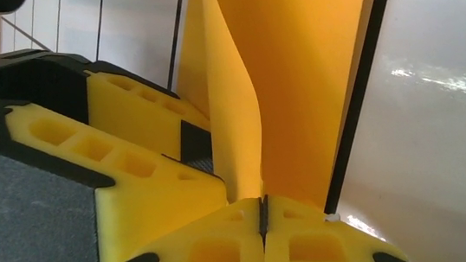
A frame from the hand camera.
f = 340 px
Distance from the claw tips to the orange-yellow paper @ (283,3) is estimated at 6.7 centimeters.
